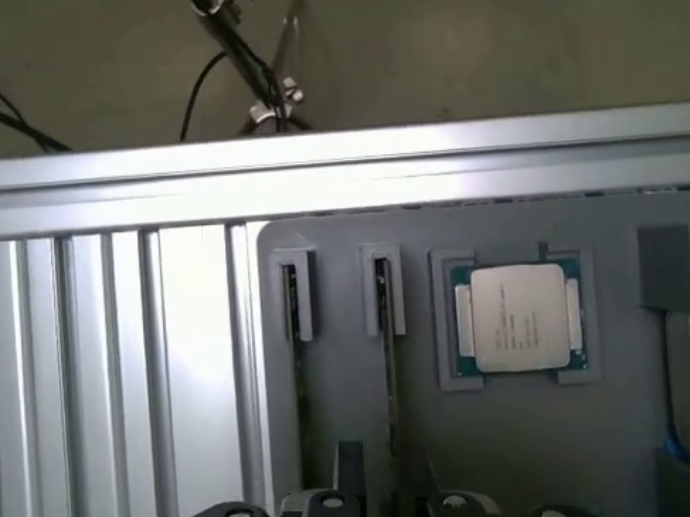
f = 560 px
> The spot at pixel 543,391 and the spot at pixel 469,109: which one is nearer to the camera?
The spot at pixel 543,391.
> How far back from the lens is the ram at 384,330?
22 cm.
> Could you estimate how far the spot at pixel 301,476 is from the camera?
23 cm.
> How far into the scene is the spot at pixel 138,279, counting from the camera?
25 cm.
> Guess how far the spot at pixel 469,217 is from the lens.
24 cm.
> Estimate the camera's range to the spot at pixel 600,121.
25 cm.
